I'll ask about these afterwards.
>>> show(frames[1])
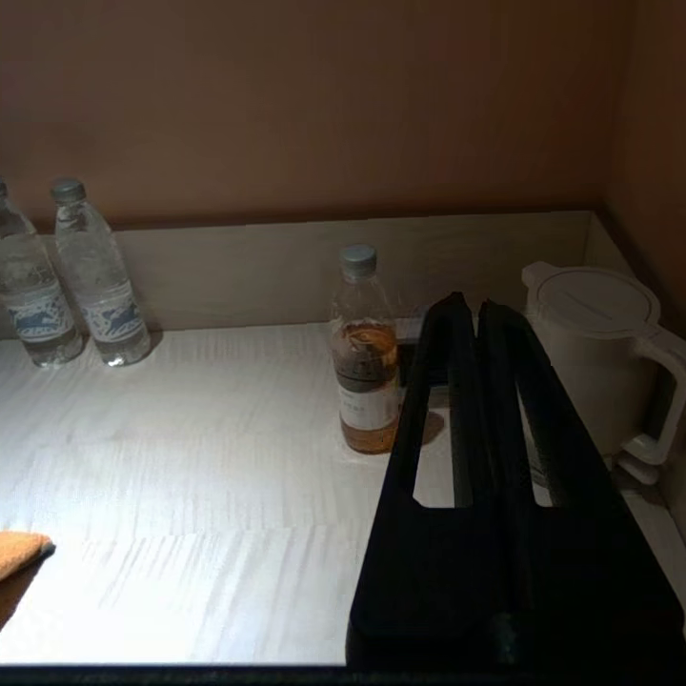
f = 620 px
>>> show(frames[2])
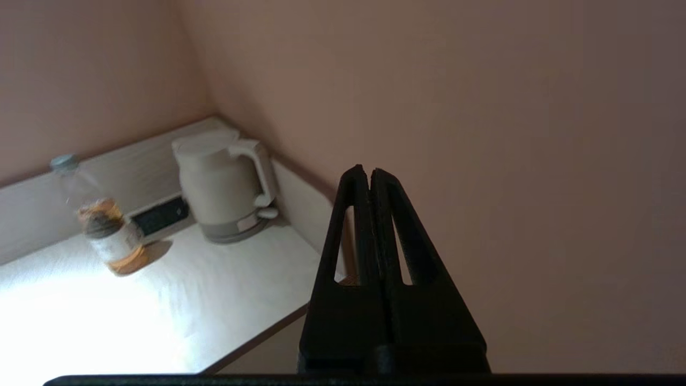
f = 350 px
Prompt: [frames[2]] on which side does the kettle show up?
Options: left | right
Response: left

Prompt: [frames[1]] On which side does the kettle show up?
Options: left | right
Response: right

